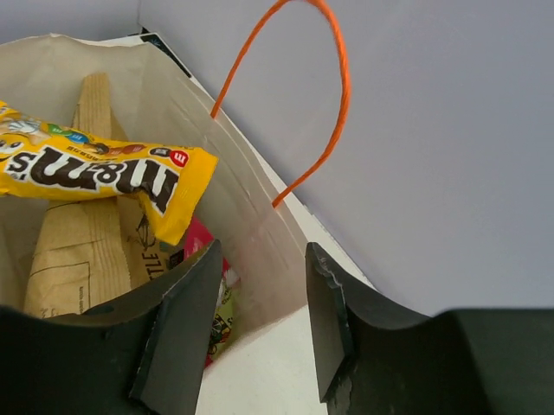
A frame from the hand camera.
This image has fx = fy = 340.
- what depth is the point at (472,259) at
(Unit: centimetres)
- About 43.6 cm.
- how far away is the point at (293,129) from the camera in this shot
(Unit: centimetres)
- Looks like 53.5 cm.
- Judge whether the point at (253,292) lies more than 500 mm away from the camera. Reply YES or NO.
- NO
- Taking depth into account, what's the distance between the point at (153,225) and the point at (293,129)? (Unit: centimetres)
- It comes to 40.1 cm.
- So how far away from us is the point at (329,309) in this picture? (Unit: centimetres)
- 8.5 cm or so.
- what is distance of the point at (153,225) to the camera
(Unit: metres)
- 0.169 m or so.
